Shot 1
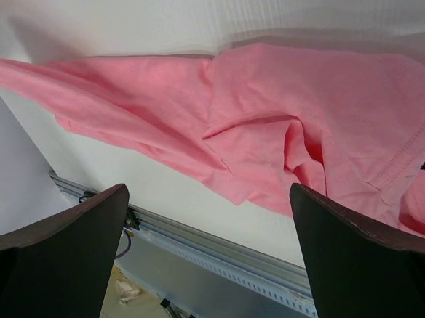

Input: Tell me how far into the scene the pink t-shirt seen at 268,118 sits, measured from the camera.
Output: 0.234 metres.
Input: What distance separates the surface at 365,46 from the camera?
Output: 0.191 metres.
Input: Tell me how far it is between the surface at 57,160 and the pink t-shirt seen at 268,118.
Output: 0.687 metres.
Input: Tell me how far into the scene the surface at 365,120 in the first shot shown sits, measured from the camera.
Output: 0.177 metres.
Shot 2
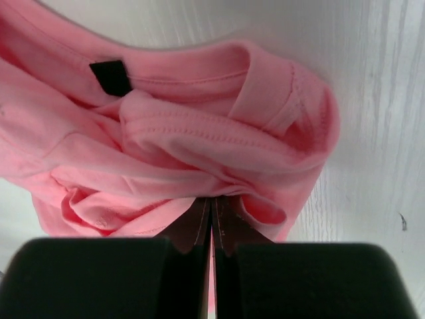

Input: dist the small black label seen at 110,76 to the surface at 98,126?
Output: 0.026 metres.
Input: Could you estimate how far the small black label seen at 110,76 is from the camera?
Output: 0.121 metres.
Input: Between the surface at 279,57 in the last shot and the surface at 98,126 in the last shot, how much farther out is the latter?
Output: 0.034 metres.
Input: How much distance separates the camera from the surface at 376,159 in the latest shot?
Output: 0.108 metres.
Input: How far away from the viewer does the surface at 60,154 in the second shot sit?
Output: 0.123 metres.
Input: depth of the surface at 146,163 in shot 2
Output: 0.122 metres.
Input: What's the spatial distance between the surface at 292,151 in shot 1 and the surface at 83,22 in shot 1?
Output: 0.298 metres.
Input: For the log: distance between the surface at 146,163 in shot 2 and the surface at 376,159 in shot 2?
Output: 0.102 metres.
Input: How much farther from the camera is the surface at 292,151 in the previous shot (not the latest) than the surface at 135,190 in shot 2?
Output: 0.097 metres.
